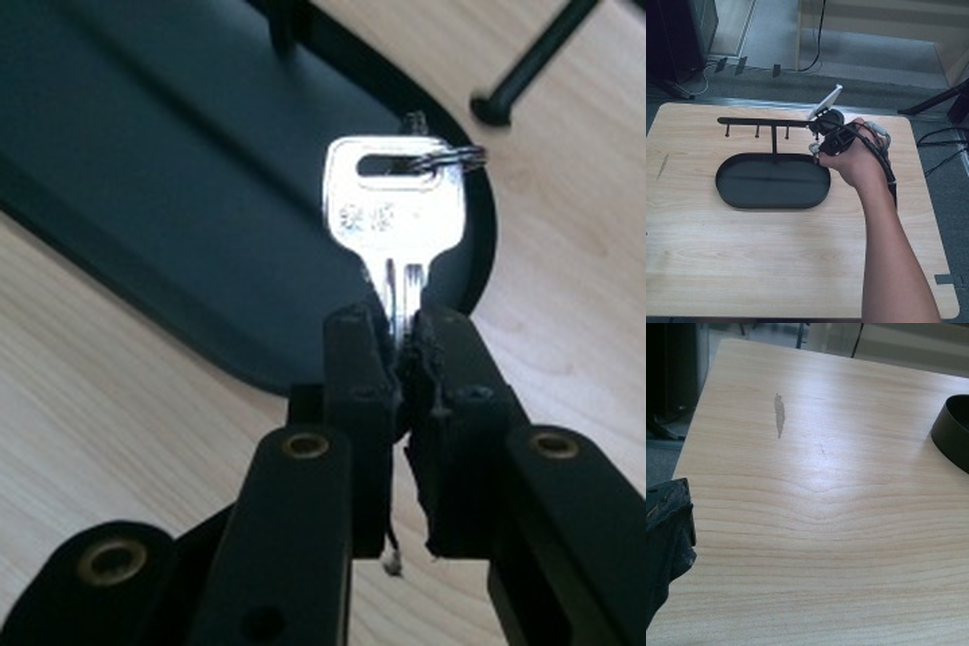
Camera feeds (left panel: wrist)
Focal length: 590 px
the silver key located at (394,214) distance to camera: 10.4 cm
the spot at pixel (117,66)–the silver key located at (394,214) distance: 22.8 cm
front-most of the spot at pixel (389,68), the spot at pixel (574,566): the spot at pixel (574,566)
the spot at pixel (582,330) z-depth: 28.7 cm
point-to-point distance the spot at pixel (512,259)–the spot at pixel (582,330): 5.0 cm
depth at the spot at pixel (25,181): 27.4 cm
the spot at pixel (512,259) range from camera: 28.6 cm
